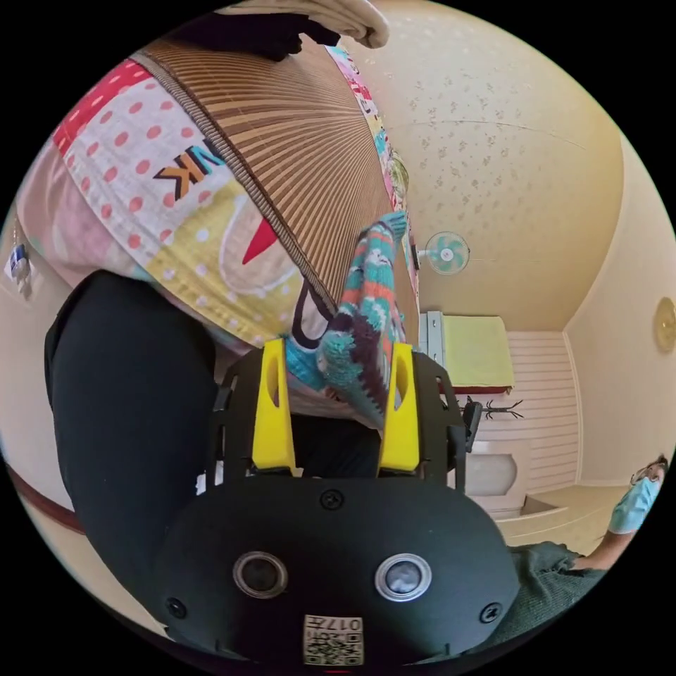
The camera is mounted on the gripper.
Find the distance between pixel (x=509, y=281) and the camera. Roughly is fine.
roughly 194 centimetres
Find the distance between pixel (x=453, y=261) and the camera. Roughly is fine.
roughly 165 centimetres
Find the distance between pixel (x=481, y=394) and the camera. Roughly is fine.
roughly 246 centimetres
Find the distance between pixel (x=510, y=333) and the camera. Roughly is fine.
roughly 266 centimetres
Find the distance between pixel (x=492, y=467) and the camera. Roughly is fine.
roughly 196 centimetres
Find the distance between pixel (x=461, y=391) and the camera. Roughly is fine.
roughly 250 centimetres
